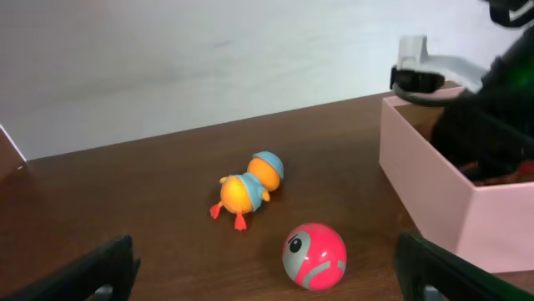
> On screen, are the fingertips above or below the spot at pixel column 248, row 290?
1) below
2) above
2
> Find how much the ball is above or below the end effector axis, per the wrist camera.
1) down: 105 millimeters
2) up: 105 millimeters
1
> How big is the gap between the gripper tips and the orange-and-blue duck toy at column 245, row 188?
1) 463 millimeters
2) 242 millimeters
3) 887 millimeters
2
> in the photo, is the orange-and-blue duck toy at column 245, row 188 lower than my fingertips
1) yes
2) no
2
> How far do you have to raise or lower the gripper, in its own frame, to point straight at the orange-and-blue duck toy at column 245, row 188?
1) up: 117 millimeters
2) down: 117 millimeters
2
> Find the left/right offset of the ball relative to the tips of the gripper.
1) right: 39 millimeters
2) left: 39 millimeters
1
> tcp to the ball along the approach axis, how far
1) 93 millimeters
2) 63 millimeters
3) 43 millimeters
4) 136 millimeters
1
